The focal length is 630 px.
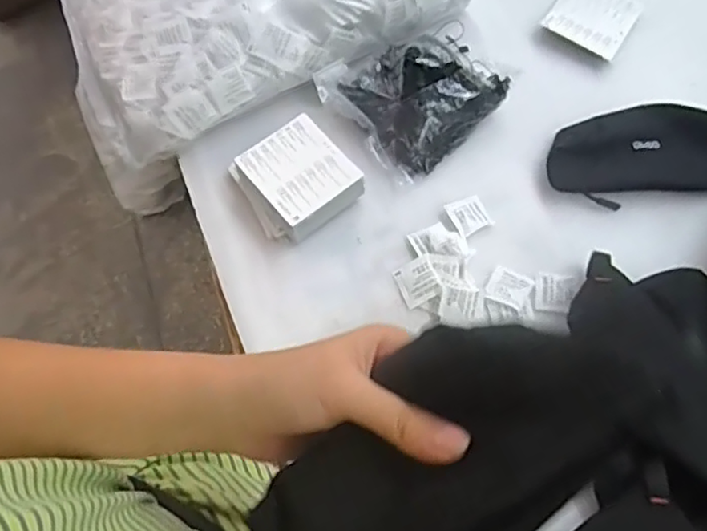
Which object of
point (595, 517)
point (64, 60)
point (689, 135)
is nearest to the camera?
point (595, 517)

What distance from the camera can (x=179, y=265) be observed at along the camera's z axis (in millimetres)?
1519

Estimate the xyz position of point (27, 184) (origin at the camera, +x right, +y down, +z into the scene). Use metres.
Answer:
(-0.849, -0.210, 1.610)

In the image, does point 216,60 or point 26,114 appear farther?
point 26,114

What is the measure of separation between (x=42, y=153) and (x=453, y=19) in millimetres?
1312

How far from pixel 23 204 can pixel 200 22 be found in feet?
3.60

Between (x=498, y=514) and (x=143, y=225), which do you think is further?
(x=143, y=225)

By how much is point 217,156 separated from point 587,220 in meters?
0.39

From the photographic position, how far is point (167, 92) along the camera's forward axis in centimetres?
64.7

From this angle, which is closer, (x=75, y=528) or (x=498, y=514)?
(x=498, y=514)

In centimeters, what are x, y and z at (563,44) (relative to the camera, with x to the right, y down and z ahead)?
(24.3, -25.6, 73.1)

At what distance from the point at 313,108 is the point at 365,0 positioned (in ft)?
0.42

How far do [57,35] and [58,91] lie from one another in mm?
178

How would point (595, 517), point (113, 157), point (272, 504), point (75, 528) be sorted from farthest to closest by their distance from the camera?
point (113, 157)
point (595, 517)
point (272, 504)
point (75, 528)

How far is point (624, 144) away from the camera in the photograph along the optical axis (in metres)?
0.65

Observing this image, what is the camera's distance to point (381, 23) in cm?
69.0

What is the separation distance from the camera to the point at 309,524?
0.861ft

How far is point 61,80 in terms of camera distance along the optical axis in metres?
1.68

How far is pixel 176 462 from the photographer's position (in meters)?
0.41

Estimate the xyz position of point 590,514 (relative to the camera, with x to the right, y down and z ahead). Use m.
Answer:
(0.191, 0.201, 0.509)

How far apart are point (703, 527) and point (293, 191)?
44.3cm

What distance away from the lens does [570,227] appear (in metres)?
0.64

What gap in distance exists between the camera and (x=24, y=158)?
5.449ft
